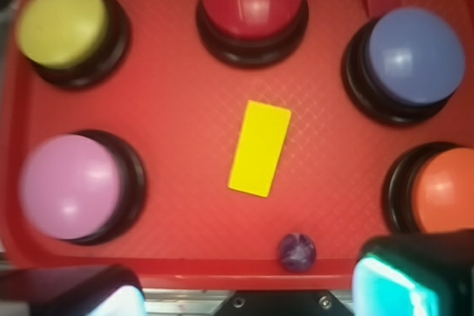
spatial distance the ball at column 298, row 251 to the round periwinkle dome button at column 414, row 46: 15.7 centimetres
the ball width (real): 2.4 centimetres
